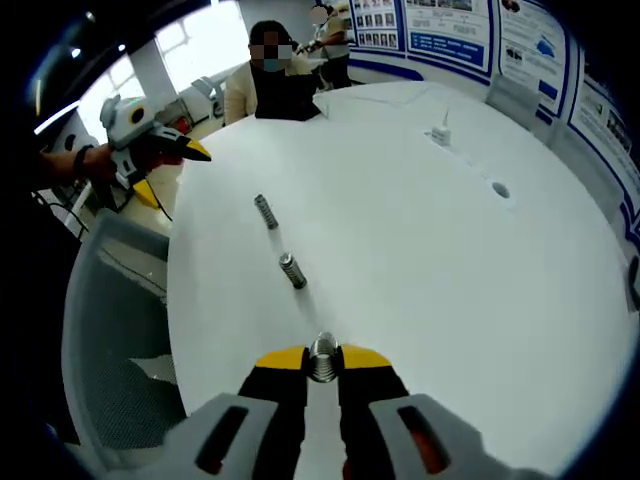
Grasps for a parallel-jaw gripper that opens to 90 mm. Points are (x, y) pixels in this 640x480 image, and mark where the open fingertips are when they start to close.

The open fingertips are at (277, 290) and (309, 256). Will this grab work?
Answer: Yes

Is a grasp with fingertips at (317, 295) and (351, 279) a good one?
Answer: No

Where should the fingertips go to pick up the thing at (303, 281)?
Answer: [[279, 283], [309, 265]]

